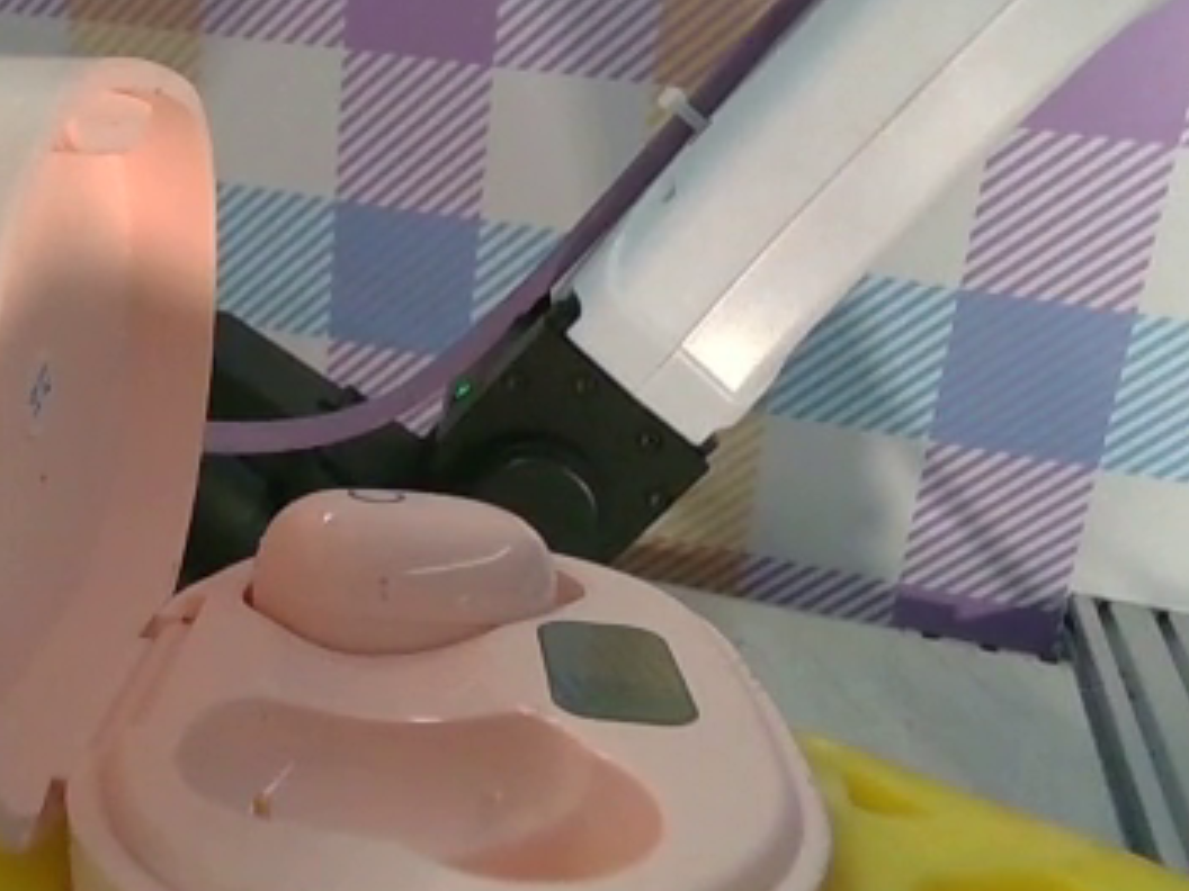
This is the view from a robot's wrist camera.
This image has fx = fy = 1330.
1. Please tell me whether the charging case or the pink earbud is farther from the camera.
The pink earbud is the farther one.
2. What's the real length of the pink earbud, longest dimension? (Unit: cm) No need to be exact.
Roughly 2 cm at its longest.
